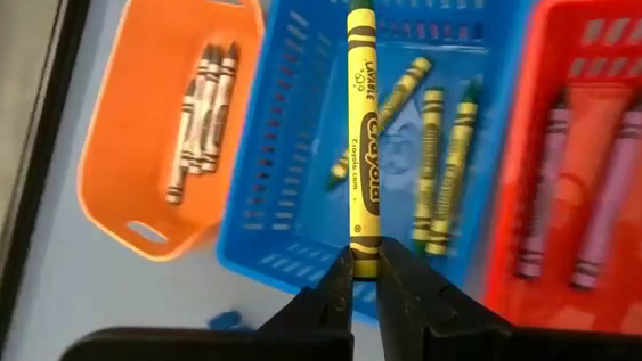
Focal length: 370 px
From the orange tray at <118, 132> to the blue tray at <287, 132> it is 11.9 cm.
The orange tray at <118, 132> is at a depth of 23.9 cm.
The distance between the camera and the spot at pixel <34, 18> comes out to 193.2 cm.
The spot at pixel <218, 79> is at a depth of 25.5 cm.
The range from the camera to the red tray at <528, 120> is 13.3 cm.
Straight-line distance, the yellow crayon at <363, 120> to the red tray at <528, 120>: 6.9 cm.
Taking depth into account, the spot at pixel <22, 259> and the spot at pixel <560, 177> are 44.3 cm apart.
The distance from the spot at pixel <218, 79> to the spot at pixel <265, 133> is 9.0 cm.
